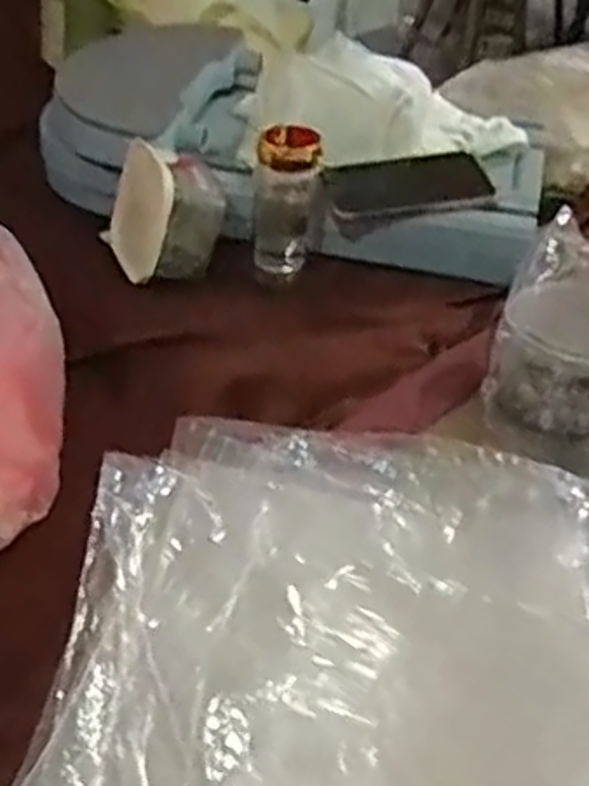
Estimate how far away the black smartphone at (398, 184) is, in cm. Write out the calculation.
Edge pixels: (326, 197), (489, 177)
Real size across the line of sight ≈ 15.4 cm
Size in pixels = sqrt((489 - 326)^2 + (197 - 177)^2) = 164 px
Focal length ≈ 970 px
Distance = focal length * real size / size in pixels = 970 * 15.4 / 164 = 91.1 cm
